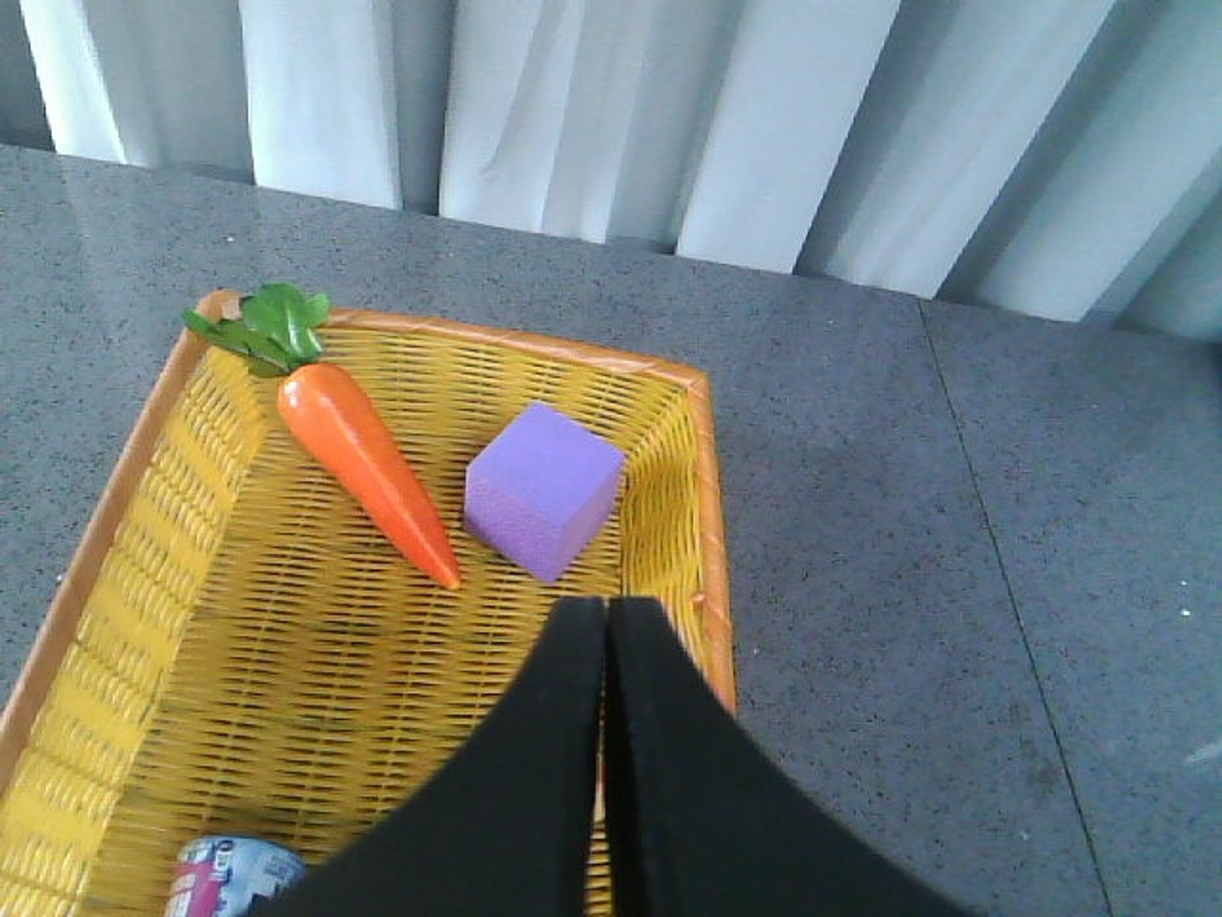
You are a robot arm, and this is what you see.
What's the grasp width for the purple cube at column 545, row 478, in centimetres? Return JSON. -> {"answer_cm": 7.8}
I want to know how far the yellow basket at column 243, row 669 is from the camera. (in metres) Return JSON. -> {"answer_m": 0.445}
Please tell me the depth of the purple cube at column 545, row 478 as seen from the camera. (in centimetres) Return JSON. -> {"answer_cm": 47.8}
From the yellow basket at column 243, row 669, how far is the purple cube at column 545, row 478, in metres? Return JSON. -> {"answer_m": 0.168}
